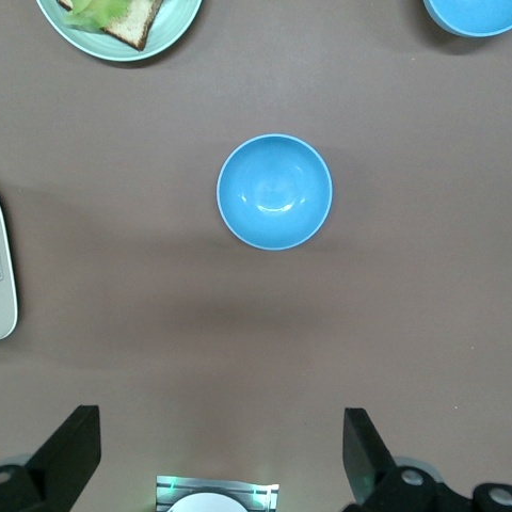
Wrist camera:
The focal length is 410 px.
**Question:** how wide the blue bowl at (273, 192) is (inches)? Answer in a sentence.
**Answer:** The blue bowl at (273, 192) is roughly 5.3 inches across.

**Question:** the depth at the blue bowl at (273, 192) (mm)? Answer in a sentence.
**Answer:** The blue bowl at (273, 192) sits 526 millimeters from the camera.

